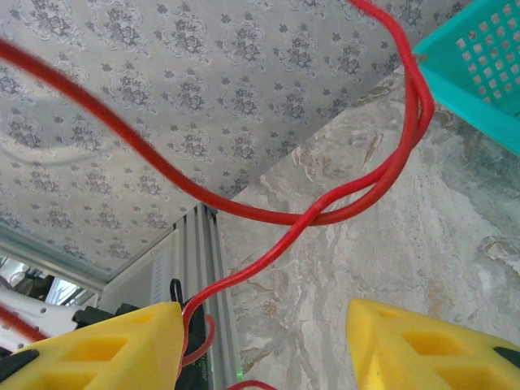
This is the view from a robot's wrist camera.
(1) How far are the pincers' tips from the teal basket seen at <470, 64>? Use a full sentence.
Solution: The Euclidean distance from the gripper fingertips to the teal basket seen at <470, 64> is 32.8 centimeters.
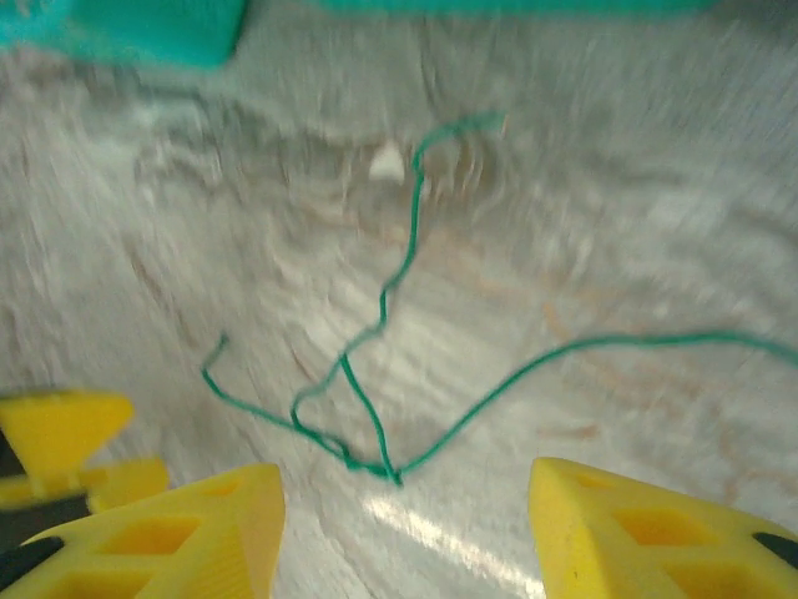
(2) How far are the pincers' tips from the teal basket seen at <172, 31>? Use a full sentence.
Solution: The Euclidean distance from the gripper fingertips to the teal basket seen at <172, 31> is 28.4 centimeters.
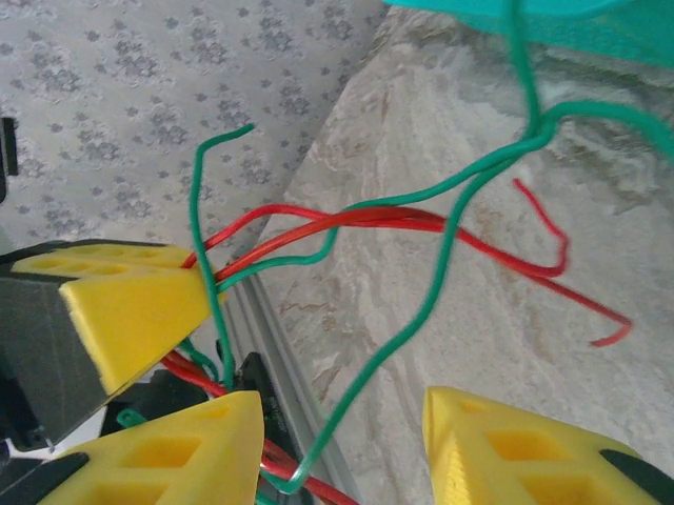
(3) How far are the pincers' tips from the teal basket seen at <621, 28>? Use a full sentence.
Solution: The Euclidean distance from the gripper fingertips to the teal basket seen at <621, 28> is 22.1 centimeters.
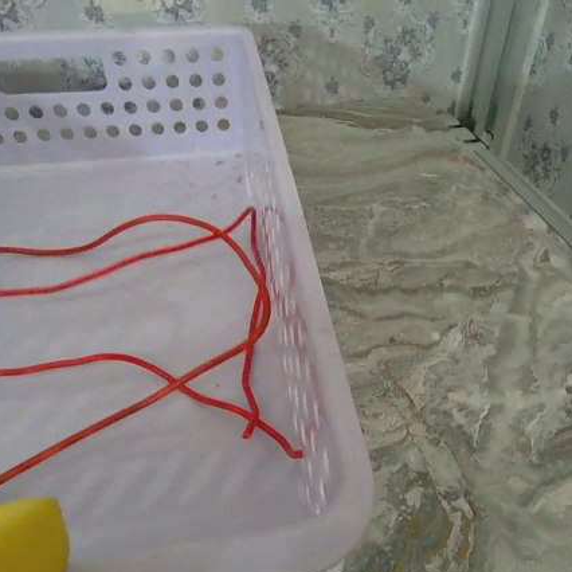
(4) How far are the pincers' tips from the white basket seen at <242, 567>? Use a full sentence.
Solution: The Euclidean distance from the gripper fingertips to the white basket seen at <242, 567> is 2.2 centimeters.
